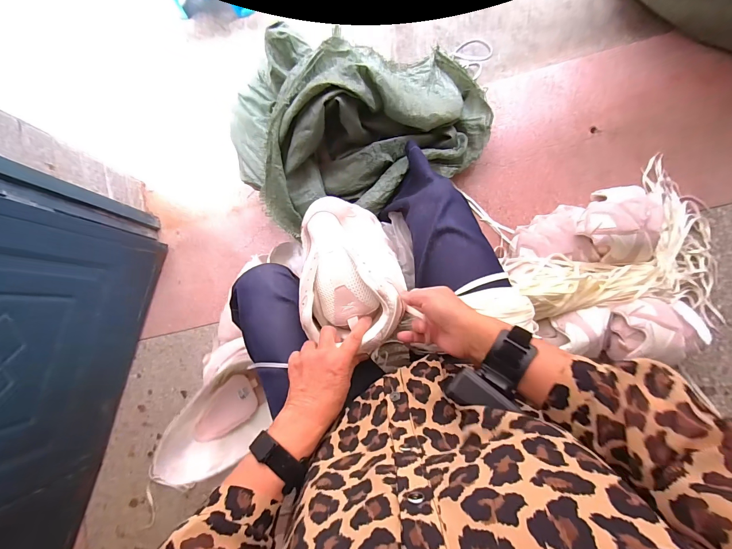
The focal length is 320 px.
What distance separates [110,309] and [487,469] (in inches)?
38.55

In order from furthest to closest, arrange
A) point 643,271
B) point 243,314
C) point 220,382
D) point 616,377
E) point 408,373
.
point 643,271, point 220,382, point 243,314, point 408,373, point 616,377

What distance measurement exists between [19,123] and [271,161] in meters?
0.547

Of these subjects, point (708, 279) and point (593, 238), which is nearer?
point (593, 238)

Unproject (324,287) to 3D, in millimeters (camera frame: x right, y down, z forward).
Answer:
(-57, 18, 436)

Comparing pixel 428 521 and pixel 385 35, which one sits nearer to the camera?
pixel 428 521

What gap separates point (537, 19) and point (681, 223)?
0.741m

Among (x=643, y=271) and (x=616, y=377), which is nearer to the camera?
(x=616, y=377)

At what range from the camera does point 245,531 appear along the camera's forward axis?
0.274m

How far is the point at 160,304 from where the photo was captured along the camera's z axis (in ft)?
3.197

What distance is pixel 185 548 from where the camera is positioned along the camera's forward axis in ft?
0.848

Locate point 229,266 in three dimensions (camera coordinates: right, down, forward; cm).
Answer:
(-40.8, -2.5, 95.9)

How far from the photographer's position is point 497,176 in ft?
2.987

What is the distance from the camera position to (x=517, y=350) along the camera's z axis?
30.0 centimetres

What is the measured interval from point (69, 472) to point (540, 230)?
131.4cm

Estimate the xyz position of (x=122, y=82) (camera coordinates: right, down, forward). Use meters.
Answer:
(-0.804, -0.633, 1.058)

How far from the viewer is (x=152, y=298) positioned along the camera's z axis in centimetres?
97.4

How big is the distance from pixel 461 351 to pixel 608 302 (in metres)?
0.547

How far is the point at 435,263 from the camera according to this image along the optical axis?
471 millimetres

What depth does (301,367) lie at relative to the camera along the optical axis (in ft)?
1.250

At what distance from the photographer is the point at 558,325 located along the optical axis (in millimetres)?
704

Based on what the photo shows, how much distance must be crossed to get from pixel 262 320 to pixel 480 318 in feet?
0.991

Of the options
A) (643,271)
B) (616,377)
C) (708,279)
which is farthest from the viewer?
(708,279)
